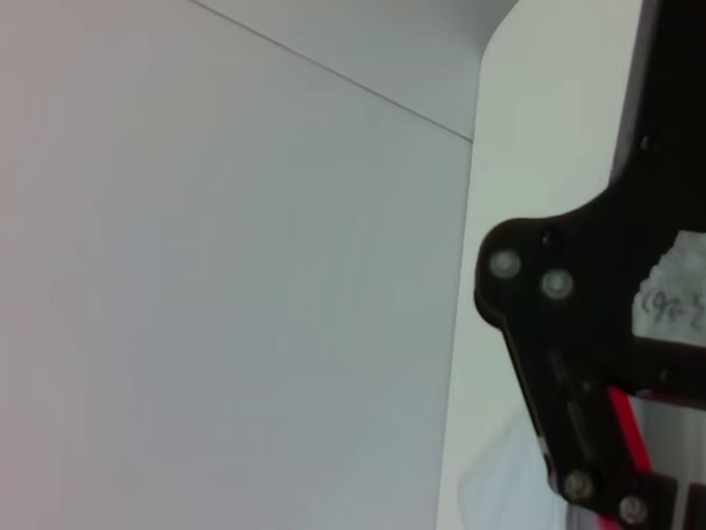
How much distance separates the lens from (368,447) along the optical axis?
54.8cm

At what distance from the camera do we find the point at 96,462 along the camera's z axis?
1.559ft

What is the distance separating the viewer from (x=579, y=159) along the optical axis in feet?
1.792

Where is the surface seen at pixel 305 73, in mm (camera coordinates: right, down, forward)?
(-37, -148, 680)

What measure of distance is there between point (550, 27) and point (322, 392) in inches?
13.27

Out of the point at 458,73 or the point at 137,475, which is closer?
the point at 137,475

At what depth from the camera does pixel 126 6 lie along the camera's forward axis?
24.73 inches

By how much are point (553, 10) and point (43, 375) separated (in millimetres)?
460

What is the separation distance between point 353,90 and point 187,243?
0.211 meters

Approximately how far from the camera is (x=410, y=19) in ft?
2.475

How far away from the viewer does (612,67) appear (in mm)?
552

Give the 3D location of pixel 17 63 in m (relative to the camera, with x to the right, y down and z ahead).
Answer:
(-0.213, -0.128, 0.568)

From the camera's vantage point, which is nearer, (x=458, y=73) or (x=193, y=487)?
(x=193, y=487)

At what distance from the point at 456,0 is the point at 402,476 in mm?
437

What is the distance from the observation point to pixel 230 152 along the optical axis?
2.007 ft

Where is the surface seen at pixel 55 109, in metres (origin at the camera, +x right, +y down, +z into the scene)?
(-0.189, -0.099, 0.564)

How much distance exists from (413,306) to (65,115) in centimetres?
26.4

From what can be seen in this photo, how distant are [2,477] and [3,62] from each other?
26.5 cm

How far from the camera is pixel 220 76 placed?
25.17 inches

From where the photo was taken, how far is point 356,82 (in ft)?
2.298
